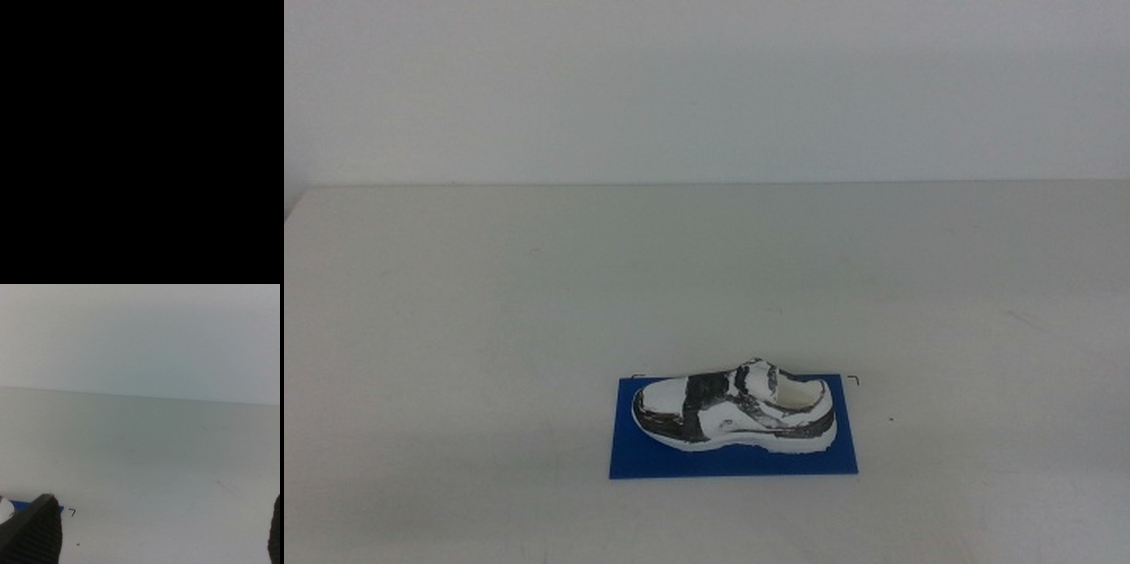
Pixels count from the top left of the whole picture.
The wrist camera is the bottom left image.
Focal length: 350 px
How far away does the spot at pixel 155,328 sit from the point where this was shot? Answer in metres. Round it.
Roughly 0.60 m
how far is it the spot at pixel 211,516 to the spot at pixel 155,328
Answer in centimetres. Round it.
Roughly 34 cm
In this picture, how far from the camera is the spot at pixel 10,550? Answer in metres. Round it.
Roughly 0.08 m
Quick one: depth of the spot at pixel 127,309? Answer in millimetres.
Roughly 592 mm
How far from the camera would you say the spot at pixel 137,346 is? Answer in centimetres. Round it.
Roughly 62 cm
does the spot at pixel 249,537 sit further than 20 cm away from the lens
Yes
